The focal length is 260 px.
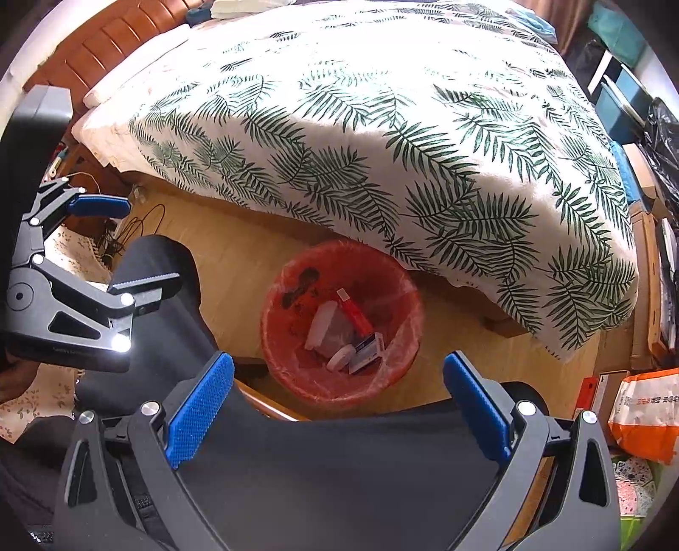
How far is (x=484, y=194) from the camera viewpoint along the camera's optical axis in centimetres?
23.8

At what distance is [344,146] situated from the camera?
27.8cm

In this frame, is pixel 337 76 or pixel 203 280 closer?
pixel 337 76

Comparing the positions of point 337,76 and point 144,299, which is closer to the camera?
point 144,299

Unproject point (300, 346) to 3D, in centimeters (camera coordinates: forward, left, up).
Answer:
(58.2, 8.1, -14.6)

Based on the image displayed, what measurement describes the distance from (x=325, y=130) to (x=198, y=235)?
2.716ft

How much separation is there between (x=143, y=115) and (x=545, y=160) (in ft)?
2.505

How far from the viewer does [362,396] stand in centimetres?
41.8

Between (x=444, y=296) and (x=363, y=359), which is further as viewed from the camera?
(x=444, y=296)

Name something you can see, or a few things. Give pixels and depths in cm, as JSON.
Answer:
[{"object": "small white roll", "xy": [340, 357], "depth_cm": 61.8}]

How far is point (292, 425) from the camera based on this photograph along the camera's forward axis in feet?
0.739

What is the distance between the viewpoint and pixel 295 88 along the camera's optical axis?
302 mm

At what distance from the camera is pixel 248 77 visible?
346 mm

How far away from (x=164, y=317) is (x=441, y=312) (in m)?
0.687

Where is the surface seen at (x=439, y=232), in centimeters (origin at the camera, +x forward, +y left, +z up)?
(32.0, -13.5, 6.4)

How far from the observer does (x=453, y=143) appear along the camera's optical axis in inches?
9.38

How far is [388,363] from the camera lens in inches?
16.93

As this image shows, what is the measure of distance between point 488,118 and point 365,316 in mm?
512
